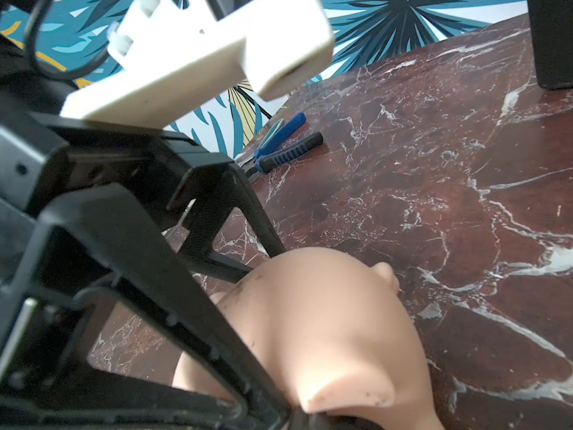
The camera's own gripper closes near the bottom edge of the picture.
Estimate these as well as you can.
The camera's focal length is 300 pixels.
the pale piggy bank approach depth from the gripper tips ... 0.025 meters
lateral correction for the pale piggy bank ... right: 0.002 meters
wrist-cam vertical offset from the gripper axis to the pale piggy bank ... up: 0.021 meters
